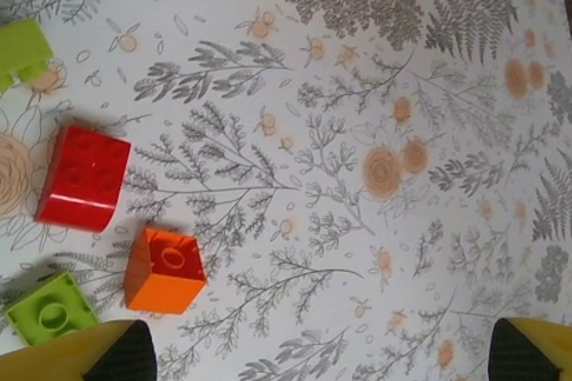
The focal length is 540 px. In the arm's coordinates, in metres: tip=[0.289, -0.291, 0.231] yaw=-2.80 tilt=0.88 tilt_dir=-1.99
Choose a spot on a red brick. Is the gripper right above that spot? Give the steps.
Red brick: pixel (83, 177)
Where the gripper would land: (36, 271)
Gap right in the image ≈ 0.014 m
Gap up in the image ≈ 0.044 m
Image right, in the arm's axes = (cos(yaw), sin(yaw)) = (cos(-2.80), sin(-2.80)) = (-0.942, -0.335)
Image up, in the arm's axes = (-sin(yaw), cos(yaw)) = (0.335, -0.942)
Move = gap right * image right + gap up * image up = 0.014 * (-0.942, -0.335) + 0.044 * (0.335, -0.942) = (0.002, -0.046) m
Target = tip + move = (0.289, -0.291) + (0.002, -0.046) = (0.291, -0.337) m
Distance to move = sqrt(0.002^2 + (-0.046)^2) = 0.046 m
Lined up (within 0.02 m)? 0.046 >= 0.02, so no
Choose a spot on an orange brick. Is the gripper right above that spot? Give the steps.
Orange brick: pixel (165, 272)
Where the gripper would land: (36, 271)
Gap right in the image ≈ 0.053 m
Gap up in the image ≈ -0.003 m
Image right, in the arm's axes = (cos(yaw), sin(yaw)) = (cos(-2.80), sin(-2.80)) = (-0.942, -0.335)
Image up, in the arm's axes = (-sin(yaw), cos(yaw)) = (0.335, -0.942)
Move = gap right * image right + gap up * image up = 0.053 * (-0.942, -0.335) + (-0.003) * (0.335, -0.942) = (-0.051, -0.015) m
Target = tip + move = (0.289, -0.291) + (-0.051, -0.015) = (0.238, -0.306) m
Distance to move = sqrt((-0.051)^2 + (-0.015)^2) = 0.053 m
Lined up (within 0.02 m)? 0.053 >= 0.02, so no
